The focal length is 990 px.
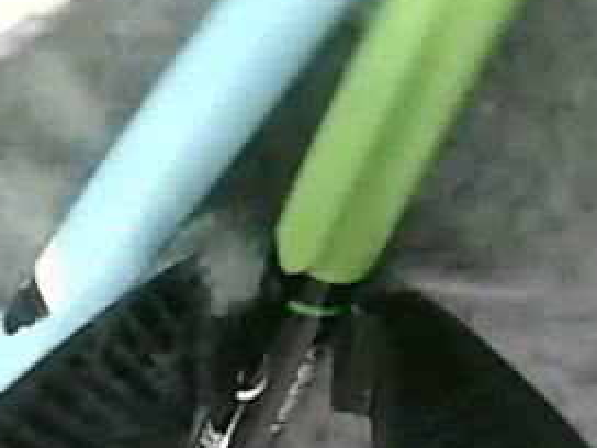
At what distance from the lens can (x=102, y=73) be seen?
0.107 m

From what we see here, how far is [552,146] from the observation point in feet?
0.351

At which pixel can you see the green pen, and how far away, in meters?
[400,108], 0.103 meters

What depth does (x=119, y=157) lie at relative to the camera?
0.112 meters

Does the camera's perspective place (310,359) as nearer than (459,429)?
No

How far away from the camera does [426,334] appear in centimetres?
11.3

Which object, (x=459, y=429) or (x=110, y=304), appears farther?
(x=110, y=304)

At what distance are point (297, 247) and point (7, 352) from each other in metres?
0.040

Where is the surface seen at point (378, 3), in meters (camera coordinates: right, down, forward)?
(0.008, -0.023, 0.101)

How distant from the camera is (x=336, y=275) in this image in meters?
0.117

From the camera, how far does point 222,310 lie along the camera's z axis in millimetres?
122

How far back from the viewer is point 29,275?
4.92 inches

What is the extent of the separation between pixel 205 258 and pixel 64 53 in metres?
0.030

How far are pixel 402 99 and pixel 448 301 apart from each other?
3.0 cm

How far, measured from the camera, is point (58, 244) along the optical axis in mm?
119

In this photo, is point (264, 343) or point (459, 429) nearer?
point (459, 429)

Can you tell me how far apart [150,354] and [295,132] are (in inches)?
1.14

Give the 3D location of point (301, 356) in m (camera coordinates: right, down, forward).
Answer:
(0.000, 0.016, 0.121)
